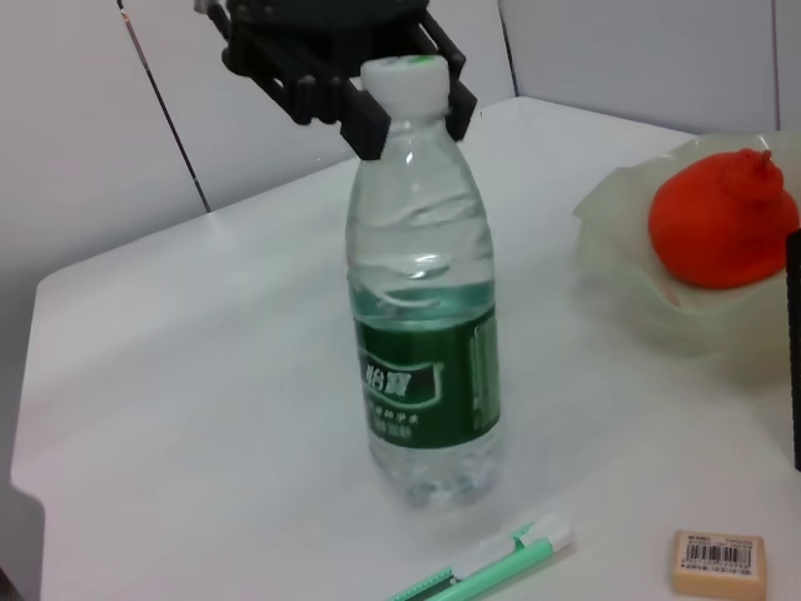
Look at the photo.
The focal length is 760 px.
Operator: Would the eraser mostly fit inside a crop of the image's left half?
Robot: no
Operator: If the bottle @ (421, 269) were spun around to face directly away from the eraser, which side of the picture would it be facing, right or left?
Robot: left
